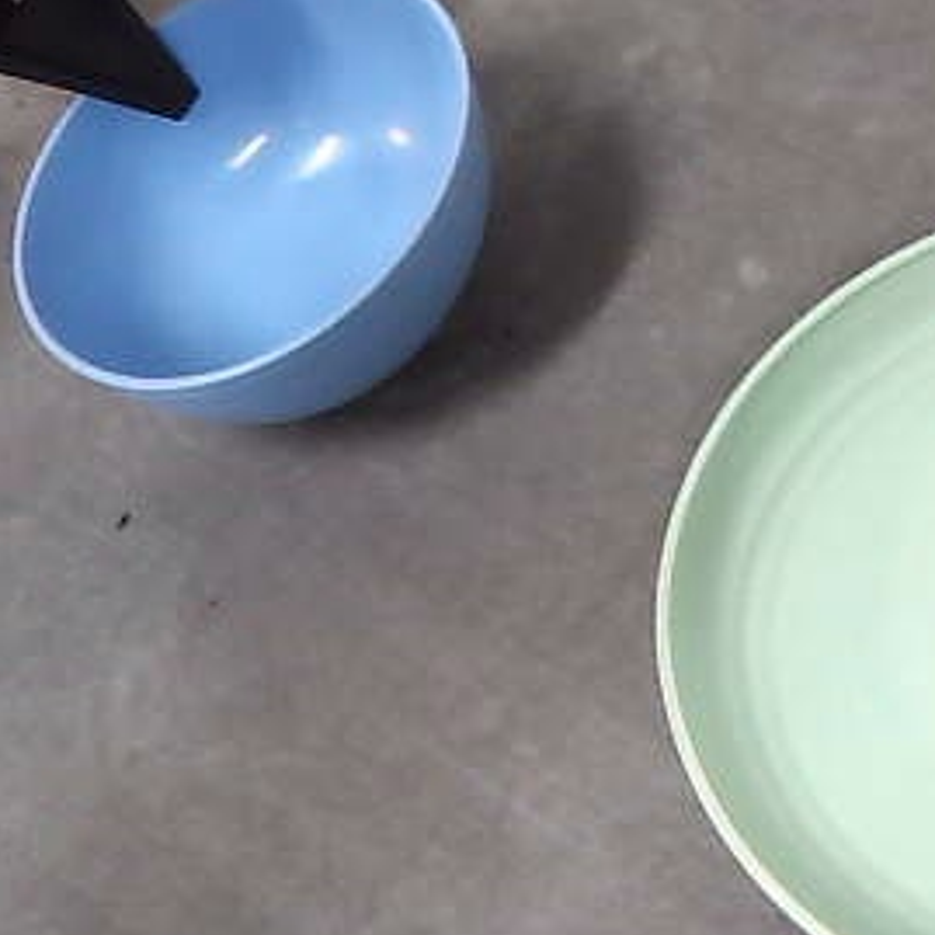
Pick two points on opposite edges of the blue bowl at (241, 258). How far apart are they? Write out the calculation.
True size: about 13.2 cm
Opposite edges: (86, 373), (453, 33)
Apparent size = sqrt((453 - 86)^2 + (373 - 33)^2) = 500 px
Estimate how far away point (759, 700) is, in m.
0.360
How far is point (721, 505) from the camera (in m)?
0.371
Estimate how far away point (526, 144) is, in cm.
46.1
